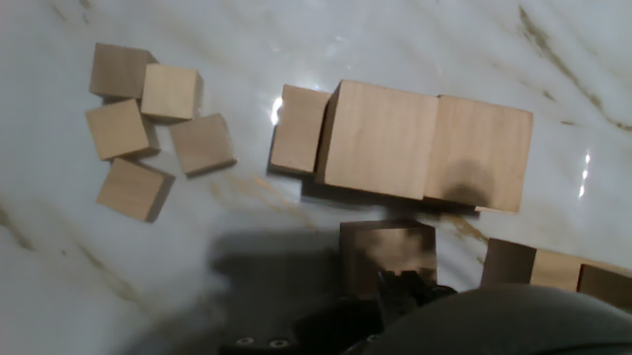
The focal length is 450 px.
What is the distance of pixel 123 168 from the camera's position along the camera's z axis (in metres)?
0.260

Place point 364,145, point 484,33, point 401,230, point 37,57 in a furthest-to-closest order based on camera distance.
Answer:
point 484,33
point 37,57
point 401,230
point 364,145

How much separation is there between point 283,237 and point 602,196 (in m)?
0.234

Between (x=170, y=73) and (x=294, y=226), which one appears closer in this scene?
(x=170, y=73)

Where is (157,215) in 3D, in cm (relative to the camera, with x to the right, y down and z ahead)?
(-10.5, 2.3, 28.5)

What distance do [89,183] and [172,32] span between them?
0.364 feet

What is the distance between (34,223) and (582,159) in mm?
374

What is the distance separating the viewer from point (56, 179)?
282 millimetres

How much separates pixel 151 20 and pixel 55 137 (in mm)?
96

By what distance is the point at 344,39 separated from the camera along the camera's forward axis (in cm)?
30.4

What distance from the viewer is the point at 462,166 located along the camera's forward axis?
21.3 cm

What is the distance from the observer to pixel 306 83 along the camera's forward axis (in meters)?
0.301

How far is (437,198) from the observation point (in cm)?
21.3

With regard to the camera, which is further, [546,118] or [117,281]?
[546,118]

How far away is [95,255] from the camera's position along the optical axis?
0.933 ft

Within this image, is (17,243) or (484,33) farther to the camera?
(484,33)

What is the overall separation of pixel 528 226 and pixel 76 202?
0.306 m

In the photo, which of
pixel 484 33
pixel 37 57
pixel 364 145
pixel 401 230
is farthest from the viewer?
pixel 484 33

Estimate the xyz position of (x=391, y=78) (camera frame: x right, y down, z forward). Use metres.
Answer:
(0.048, -0.070, 0.308)

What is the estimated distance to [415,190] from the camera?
0.688 feet

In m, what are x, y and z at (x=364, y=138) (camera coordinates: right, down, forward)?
(0.020, -0.019, 0.208)

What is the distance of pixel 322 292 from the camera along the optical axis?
0.992 ft

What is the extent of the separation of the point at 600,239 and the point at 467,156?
0.606 ft
